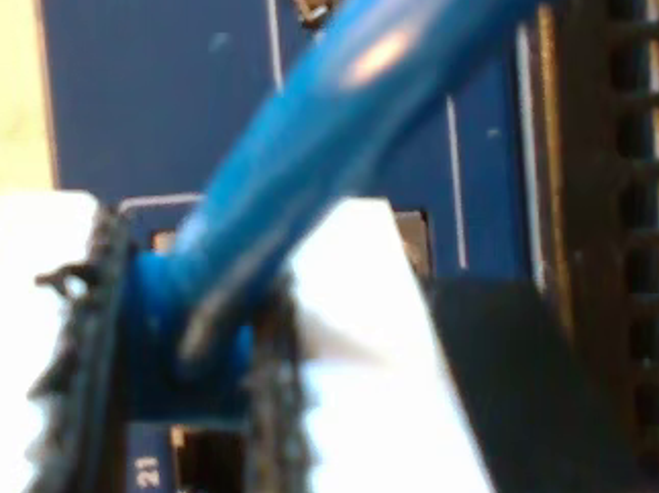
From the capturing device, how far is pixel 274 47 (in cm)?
11.8

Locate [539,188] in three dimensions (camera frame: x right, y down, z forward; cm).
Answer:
(1.9, -0.5, 11.3)

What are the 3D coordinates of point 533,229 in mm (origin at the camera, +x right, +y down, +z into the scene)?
(19, -2, 118)

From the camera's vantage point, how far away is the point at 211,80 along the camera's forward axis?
118 mm

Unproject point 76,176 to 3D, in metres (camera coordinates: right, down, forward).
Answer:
(-0.024, -0.007, 0.118)

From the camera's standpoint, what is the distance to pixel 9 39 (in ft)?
5.169

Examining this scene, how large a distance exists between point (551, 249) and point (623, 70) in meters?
0.016

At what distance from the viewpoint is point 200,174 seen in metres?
0.118

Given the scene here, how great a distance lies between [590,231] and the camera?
0.108 metres

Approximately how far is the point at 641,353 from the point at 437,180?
0.024 m

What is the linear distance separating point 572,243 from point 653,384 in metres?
0.014

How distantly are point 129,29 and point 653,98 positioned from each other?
0.048 m

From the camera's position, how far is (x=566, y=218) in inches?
4.27

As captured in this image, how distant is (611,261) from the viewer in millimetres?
108

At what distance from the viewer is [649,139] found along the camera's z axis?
10.9cm

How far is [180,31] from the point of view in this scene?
117 mm
